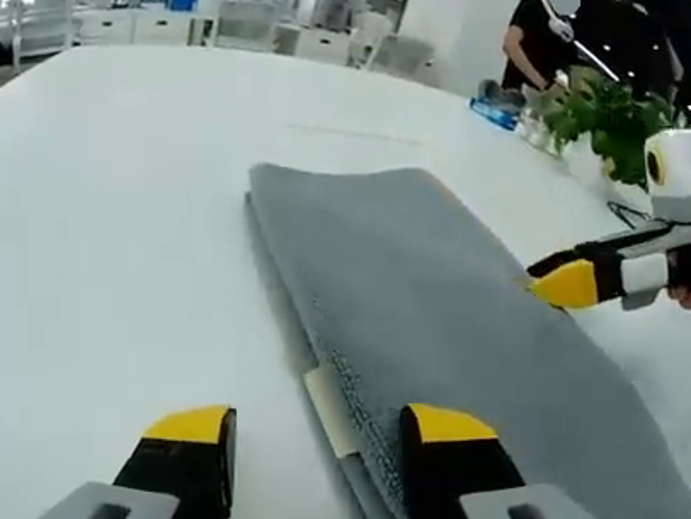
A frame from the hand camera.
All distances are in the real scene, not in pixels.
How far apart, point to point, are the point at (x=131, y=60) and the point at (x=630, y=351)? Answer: The real-world distance between the point at (x=131, y=60) and the point at (x=630, y=351) is approximately 34.6 inches.
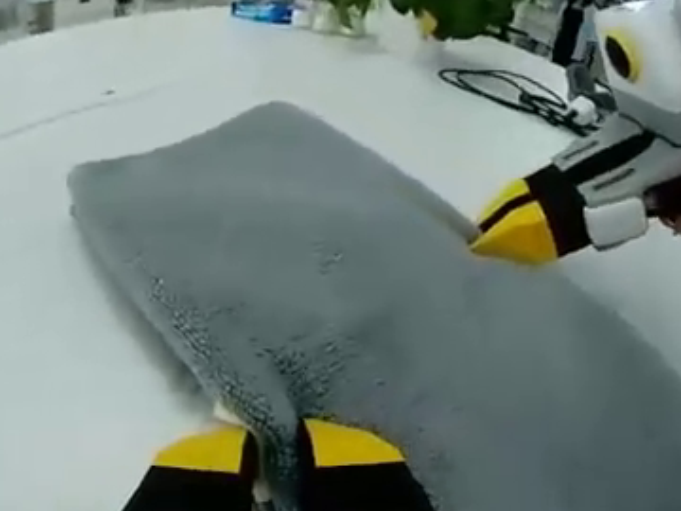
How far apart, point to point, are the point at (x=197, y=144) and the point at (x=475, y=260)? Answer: The real-world distance between the point at (x=197, y=144) and the point at (x=475, y=260) is approximately 6.8 inches.
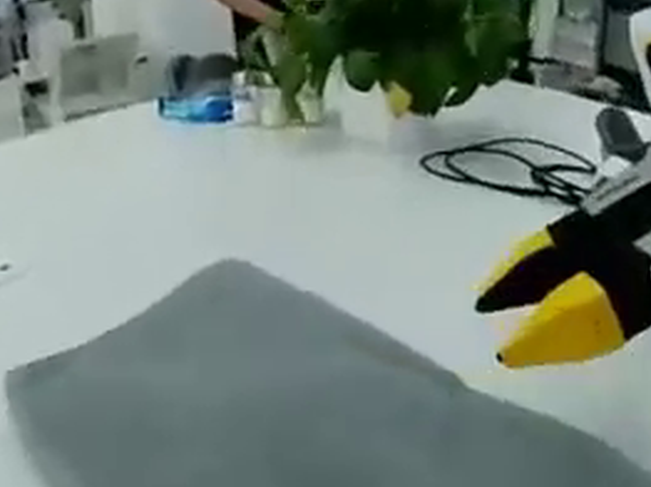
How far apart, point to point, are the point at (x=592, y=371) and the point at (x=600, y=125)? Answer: The real-world distance between the point at (x=592, y=371) and the point at (x=600, y=125) is approximately 23.4 inches.
